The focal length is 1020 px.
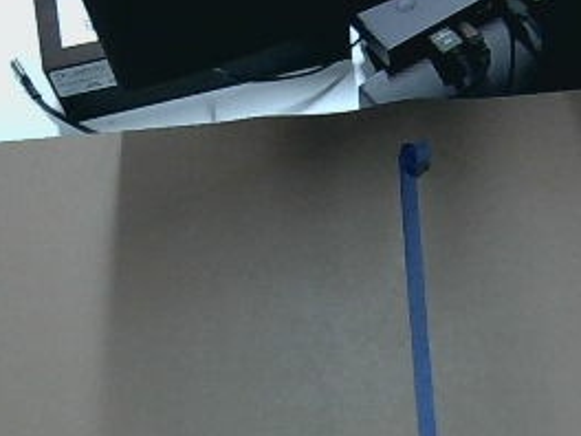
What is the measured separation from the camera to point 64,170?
65.9 centimetres

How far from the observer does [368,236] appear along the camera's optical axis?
0.612 metres

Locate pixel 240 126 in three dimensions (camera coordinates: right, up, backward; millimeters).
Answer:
(-32, 58, -659)

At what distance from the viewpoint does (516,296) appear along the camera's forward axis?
1.915 feet

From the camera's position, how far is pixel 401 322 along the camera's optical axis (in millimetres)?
584

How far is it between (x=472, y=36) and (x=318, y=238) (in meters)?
0.211

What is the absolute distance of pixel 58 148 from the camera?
0.667 meters

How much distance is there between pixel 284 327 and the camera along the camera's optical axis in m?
0.590

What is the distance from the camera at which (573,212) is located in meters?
0.605

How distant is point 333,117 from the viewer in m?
0.654

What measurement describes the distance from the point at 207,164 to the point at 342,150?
0.278 ft

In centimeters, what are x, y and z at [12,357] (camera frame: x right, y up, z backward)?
(-16.6, -8.3, -60.0)

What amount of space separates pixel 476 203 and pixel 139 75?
0.218m

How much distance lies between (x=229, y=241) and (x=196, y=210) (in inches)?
1.23

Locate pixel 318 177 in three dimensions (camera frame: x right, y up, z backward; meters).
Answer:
(0.017, 0.025, -0.636)

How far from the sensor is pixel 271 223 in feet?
2.046

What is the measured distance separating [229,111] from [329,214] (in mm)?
199

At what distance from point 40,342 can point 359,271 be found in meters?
0.195
